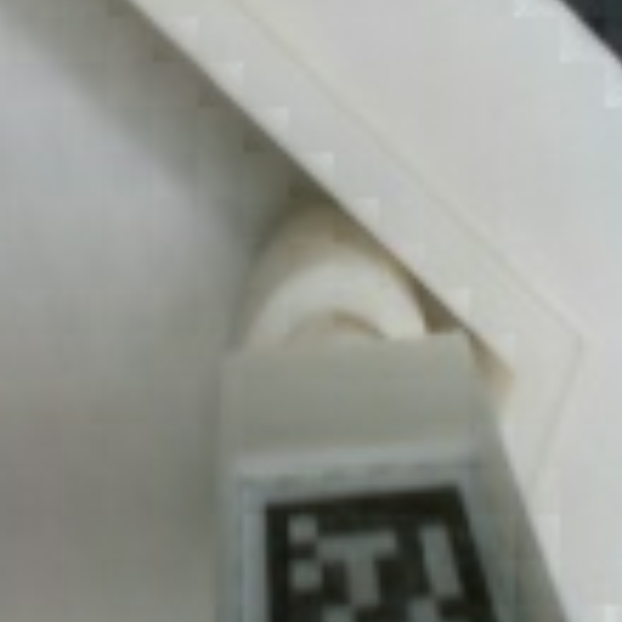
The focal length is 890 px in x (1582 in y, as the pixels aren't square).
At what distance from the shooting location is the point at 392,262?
5.11 inches

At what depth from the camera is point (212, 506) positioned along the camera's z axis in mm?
157

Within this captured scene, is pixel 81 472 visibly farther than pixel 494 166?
Yes

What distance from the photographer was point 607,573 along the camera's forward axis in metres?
0.133

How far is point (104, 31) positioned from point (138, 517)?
0.154 ft

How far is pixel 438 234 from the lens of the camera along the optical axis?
12.5 cm

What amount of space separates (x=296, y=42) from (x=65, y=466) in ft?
0.211

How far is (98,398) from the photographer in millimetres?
155

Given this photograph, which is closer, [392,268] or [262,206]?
[392,268]

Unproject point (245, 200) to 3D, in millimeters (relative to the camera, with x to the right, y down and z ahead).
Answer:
(-11, -10, 150)

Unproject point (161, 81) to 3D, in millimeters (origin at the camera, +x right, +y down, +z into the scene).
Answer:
(-24, -21, 147)

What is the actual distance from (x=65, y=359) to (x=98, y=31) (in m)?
0.032

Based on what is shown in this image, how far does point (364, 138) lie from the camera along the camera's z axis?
4.87 inches

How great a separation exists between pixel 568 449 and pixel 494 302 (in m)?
0.017

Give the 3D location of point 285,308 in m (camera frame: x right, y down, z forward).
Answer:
(-0.004, 0.000, 0.126)

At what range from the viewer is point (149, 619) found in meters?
0.160

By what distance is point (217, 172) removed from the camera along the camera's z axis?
0.149 meters

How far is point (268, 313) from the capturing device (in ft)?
0.416

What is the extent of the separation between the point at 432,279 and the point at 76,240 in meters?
0.062

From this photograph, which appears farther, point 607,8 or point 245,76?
point 607,8

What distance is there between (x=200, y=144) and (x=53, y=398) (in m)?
0.036
